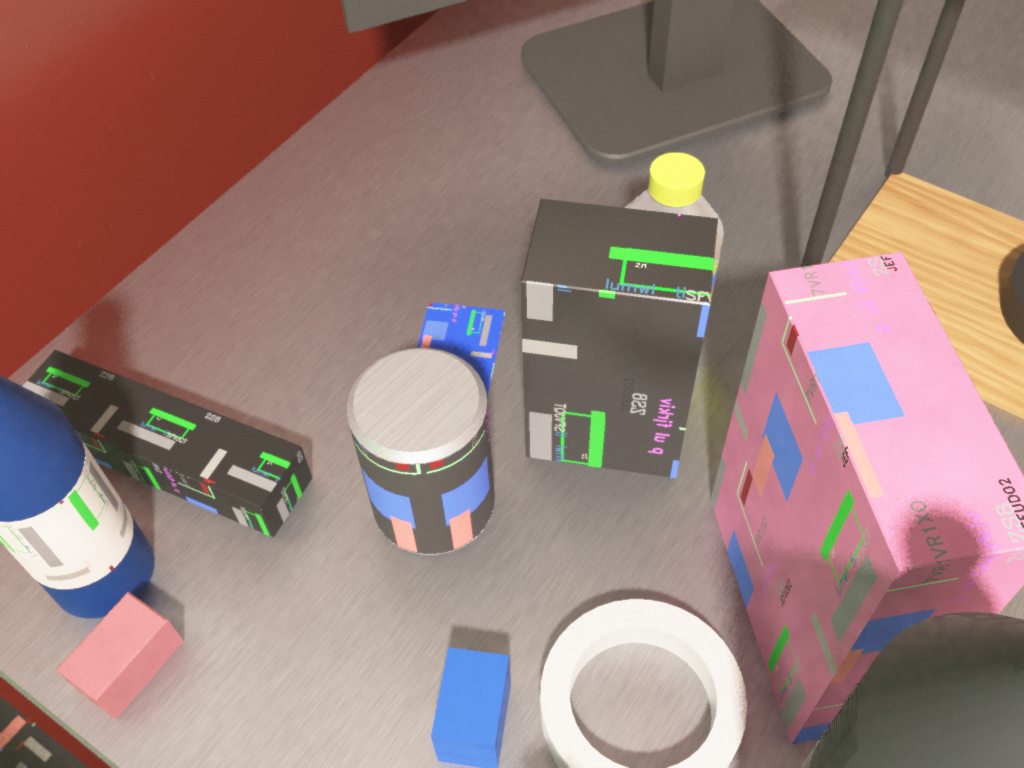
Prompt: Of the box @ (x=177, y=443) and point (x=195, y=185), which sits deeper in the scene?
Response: point (x=195, y=185)

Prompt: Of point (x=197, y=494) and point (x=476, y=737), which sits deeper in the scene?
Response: point (x=197, y=494)

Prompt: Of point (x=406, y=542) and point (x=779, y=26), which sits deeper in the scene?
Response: point (x=779, y=26)

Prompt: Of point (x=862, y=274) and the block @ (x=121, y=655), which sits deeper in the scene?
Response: the block @ (x=121, y=655)

